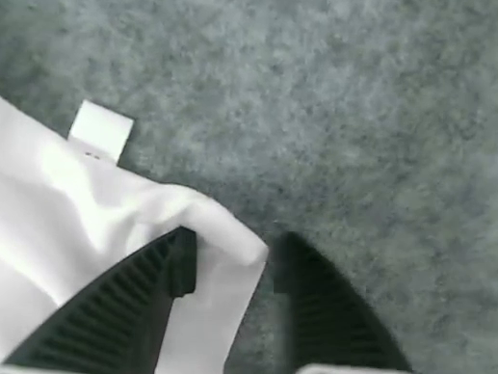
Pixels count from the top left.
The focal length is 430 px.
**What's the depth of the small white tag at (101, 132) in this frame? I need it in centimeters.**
11.3 centimeters.

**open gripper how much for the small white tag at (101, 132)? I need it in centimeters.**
1.4 centimeters.

